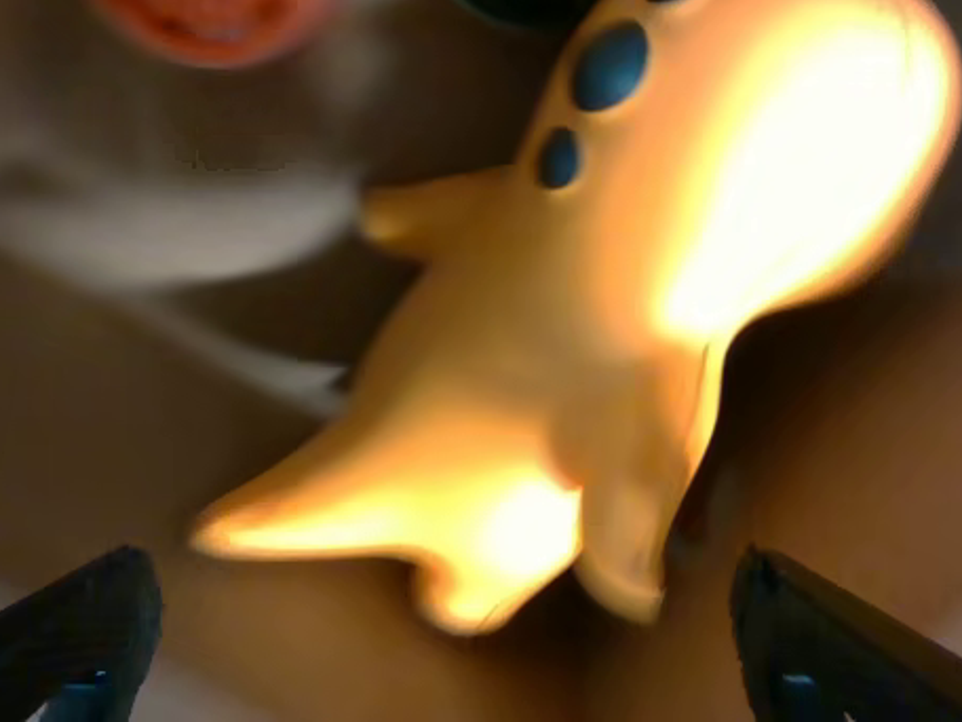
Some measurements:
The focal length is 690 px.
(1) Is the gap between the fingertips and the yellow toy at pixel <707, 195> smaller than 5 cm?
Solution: no
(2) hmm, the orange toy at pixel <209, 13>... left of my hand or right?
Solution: left
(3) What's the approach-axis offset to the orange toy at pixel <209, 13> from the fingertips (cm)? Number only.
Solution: 7.4
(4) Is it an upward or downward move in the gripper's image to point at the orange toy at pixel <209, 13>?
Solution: up
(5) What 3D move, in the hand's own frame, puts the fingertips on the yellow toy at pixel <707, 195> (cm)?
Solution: right by 4.0; up by 4.8; forward by 2.7
